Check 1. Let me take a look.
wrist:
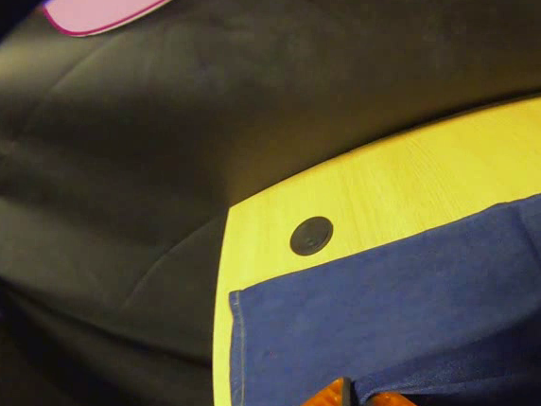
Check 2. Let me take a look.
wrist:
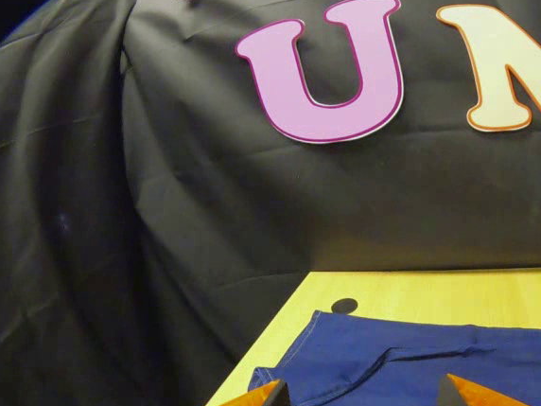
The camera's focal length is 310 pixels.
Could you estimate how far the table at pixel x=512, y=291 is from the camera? 15.2 inches
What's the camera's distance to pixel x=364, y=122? 18.8 inches
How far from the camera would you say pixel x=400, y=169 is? 19.0 inches
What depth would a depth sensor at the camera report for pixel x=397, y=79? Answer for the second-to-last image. 10.9 inches
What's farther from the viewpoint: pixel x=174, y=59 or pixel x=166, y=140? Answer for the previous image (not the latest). pixel x=166, y=140
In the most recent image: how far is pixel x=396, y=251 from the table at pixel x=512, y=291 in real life 9.8 inches
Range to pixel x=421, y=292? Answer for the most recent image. 19.3 inches
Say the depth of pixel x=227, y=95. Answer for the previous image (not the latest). 12.1 inches
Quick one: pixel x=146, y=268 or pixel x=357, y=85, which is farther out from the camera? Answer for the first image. pixel x=146, y=268
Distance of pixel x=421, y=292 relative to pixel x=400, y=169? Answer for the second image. 10.5 inches
